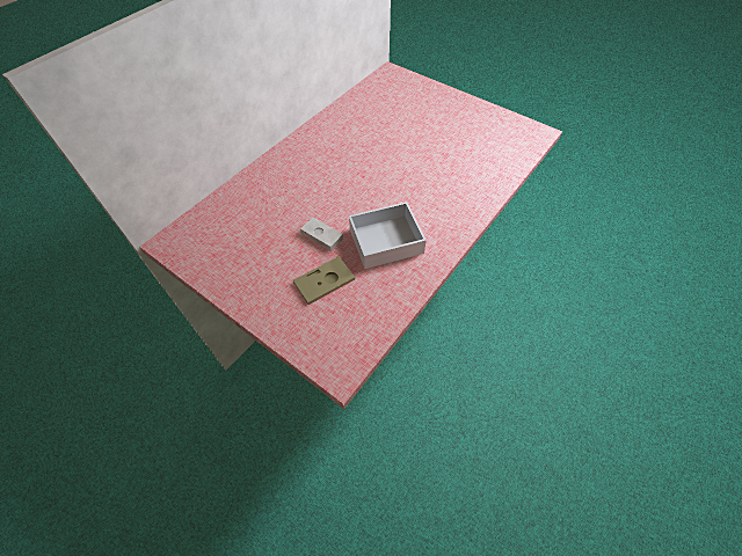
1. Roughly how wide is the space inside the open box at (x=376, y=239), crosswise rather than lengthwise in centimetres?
13
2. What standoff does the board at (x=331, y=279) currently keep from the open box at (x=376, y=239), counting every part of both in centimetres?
4
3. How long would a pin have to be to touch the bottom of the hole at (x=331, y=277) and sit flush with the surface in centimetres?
1
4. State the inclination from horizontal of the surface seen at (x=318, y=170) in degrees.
0
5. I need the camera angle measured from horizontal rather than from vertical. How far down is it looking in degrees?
56
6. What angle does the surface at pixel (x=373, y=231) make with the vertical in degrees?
89
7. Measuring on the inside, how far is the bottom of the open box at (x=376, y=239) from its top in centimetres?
5
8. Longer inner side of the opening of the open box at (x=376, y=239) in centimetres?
15
